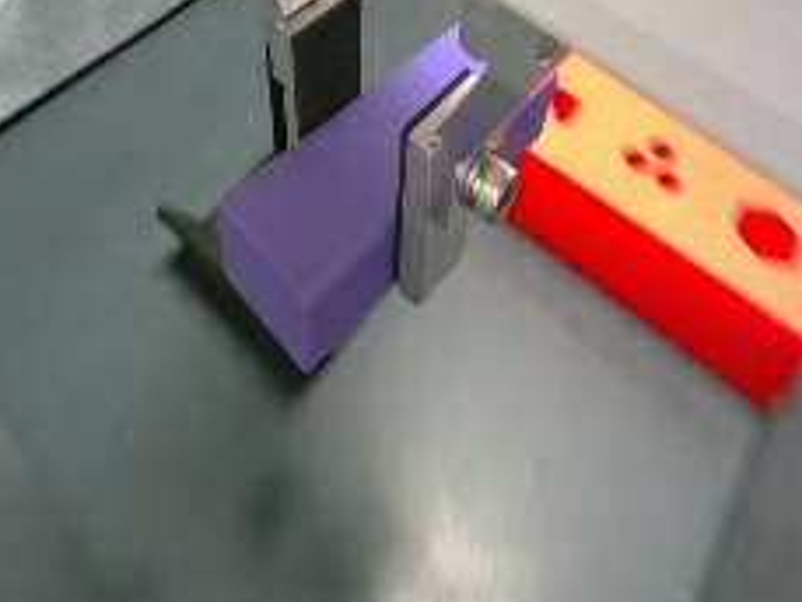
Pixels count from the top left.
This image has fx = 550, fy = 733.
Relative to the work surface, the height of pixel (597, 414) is 0cm.
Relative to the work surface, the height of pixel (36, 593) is 3cm.
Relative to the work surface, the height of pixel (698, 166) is 5cm.
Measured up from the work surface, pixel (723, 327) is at 3cm.
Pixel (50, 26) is 3cm above the work surface.
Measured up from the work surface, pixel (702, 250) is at 5cm.
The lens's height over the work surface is 27cm.
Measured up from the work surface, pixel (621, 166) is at 5cm.
